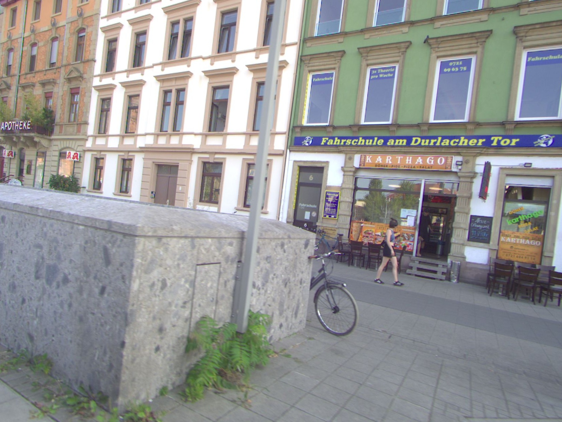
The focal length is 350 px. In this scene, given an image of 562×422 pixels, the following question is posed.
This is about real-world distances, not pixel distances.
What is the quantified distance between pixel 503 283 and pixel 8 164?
3128cm

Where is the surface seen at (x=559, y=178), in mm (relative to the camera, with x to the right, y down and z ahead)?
(7902, -881, 10338)

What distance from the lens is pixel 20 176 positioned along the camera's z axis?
2518cm

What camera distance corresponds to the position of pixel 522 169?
35.1 feet

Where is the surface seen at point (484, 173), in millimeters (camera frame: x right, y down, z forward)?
(6234, -1096, 11059)

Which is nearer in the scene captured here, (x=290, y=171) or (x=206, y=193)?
(x=290, y=171)

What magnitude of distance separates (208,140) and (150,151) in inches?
140

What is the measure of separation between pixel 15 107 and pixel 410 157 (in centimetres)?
2842

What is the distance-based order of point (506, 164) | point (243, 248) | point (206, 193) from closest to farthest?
point (243, 248)
point (506, 164)
point (206, 193)

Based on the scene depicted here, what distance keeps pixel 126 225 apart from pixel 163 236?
24 centimetres

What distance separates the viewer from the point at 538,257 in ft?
34.9

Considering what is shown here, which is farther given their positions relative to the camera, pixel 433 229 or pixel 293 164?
pixel 433 229

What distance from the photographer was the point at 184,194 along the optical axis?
54.9ft

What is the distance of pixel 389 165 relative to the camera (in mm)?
12264

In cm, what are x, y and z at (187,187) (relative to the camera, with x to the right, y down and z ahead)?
(-462, -109, 1676)

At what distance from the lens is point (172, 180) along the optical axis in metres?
17.7

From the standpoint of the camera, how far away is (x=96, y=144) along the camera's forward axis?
67.7 ft

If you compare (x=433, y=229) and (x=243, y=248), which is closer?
(x=243, y=248)

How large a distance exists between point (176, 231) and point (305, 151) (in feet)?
39.1

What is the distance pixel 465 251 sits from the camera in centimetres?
1129

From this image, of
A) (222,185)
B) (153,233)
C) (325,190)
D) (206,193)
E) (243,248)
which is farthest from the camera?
(206,193)

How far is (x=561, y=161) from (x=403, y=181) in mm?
5406

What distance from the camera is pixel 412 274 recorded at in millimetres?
11218
